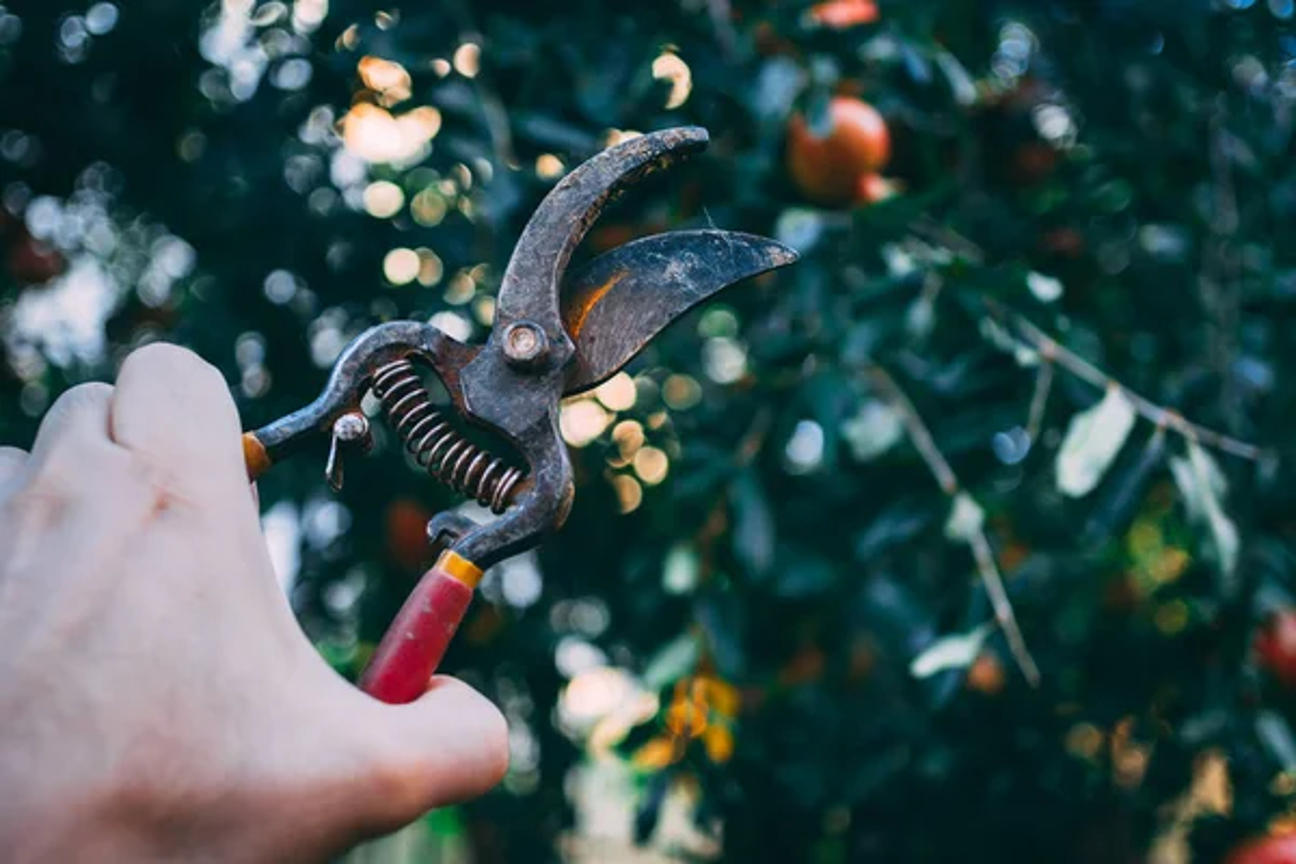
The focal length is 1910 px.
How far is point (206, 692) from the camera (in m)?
0.40
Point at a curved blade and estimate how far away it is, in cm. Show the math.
Location: (651, 292)
Edges: (573, 338), (772, 240)
Apparent size = √((772 - 573)² + (338 - 240)²) = 222 px
Real size ≈ 5.5 cm
Distance = focal length × real size / apparent size = 1910 × 5.5 / 222 = 47.3 cm
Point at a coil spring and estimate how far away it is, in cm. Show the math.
Location: (441, 441)
Edges: (376, 372), (508, 506)
Apparent size = √((508 - 376)² + (506 - 372)²) = 188 px
Real size ≈ 4.4 cm
Distance = focal length × real size / apparent size = 1910 × 4.4 / 188 = 44.7 cm
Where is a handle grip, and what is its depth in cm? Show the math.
Location: (422, 631)
Edges: (381, 700), (465, 560)
Apparent size = √((465 - 381)² + (700 - 560)²) = 163 px
Real size ≈ 3.6 cm
Distance = focal length × real size / apparent size = 1910 × 3.6 / 163 = 42.2 cm
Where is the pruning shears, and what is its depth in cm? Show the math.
Location: (513, 387)
Edges: (361, 685), (707, 137)
Apparent size = √((707 - 361)² + (685 - 137)²) = 648 px
Real size ≈ 15.4 cm
Distance = focal length × real size / apparent size = 1910 × 15.4 / 648 = 45.4 cm
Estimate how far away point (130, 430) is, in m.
0.42
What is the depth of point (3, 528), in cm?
41.1
